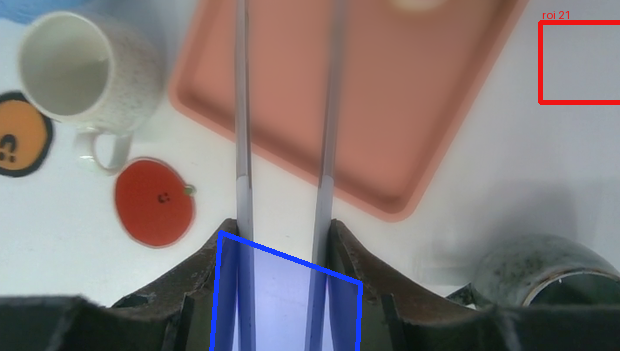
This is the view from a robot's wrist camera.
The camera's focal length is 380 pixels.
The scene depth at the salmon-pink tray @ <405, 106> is 317 mm.
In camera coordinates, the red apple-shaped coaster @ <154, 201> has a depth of 355 mm.
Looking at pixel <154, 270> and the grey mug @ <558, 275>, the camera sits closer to the grey mug @ <558, 275>.
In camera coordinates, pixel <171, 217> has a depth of 355 mm.
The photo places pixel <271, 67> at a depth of 321 mm.
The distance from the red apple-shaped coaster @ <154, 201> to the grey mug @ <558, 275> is 330 mm.
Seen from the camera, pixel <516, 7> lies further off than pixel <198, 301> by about 212 mm.
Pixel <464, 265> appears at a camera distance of 339 mm.
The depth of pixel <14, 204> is 367 mm.
